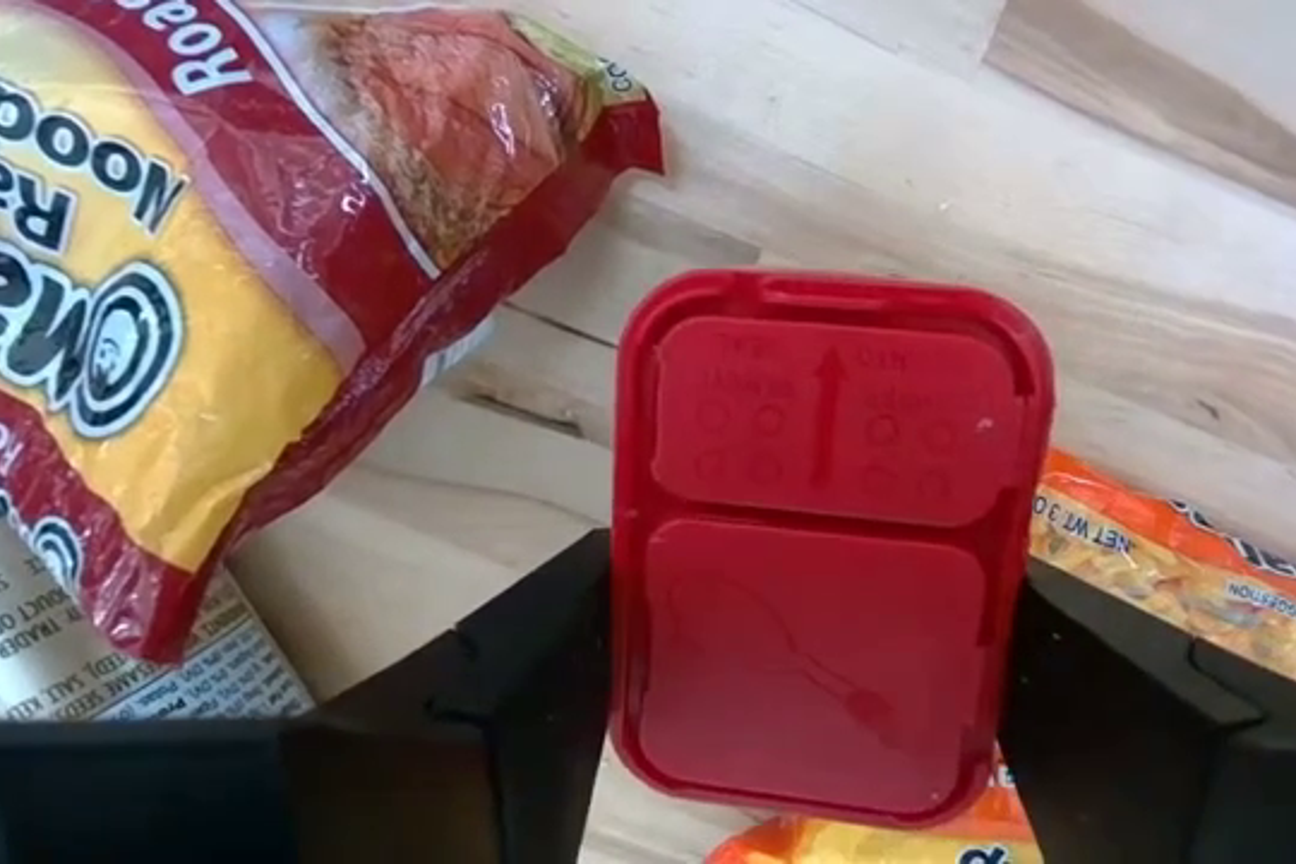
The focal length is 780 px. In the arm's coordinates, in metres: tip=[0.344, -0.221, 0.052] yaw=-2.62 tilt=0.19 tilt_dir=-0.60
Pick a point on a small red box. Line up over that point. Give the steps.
Small red box: at (824, 565)
Going straight down, the gripper lands at: (800, 567)
Gap right in the image ≈ 0.002 m
Gap up in the image ≈ 0.008 m
Image right, in the arm's axes = (cos(yaw), sin(yaw)) = (cos(-2.62), sin(-2.62)) = (-0.867, -0.498)
Image up, in the arm's axes = (-sin(yaw), cos(yaw)) = (0.498, -0.867)
Move = gap right × image right + gap up × image up = 0.002 × (-0.867, -0.498) + 0.008 × (0.498, -0.867) = (0.002, -0.008) m
New position = tip + move = (0.344, -0.221) + (0.002, -0.008) = (0.346, -0.229) m
Distance to move = √(0.002² + (-0.008)²) = 0.008 m
Lined up to begin with (within 0.02 m)? 0.008 < 0.02, so yes
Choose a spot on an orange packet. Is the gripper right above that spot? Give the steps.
Orange packet: at (1256, 598)
Going straight down, the gripper lands at: (800, 567)
Gap right in the image ≈ 0.088 m
Gap up in the image ≈ -0.021 m
Image right, in the arm's axes = (cos(yaw), sin(yaw)) = (cos(-2.62), sin(-2.62)) = (-0.867, -0.498)
Image up, in the arm's axes = (-sin(yaw), cos(yaw)) = (0.498, -0.867)
Move = gap right × image right + gap up × image up = 0.088 × (-0.867, -0.498) + (-0.021) × (0.498, -0.867) = (-0.087, -0.026) m
New position = tip + move = (0.344, -0.221) + (-0.087, -0.026) = (0.257, -0.247) m
Distance to move = √((-0.087)² + (-0.026)²) = 0.091 m
Lined up (within 0.02 m)? 0.091 ≥ 0.02, so no
